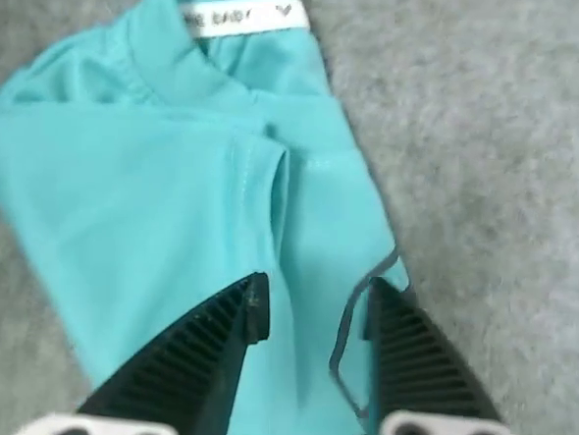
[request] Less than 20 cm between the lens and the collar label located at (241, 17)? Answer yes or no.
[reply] yes
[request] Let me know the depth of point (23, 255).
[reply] 16.0 cm
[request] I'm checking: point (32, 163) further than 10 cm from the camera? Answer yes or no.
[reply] yes
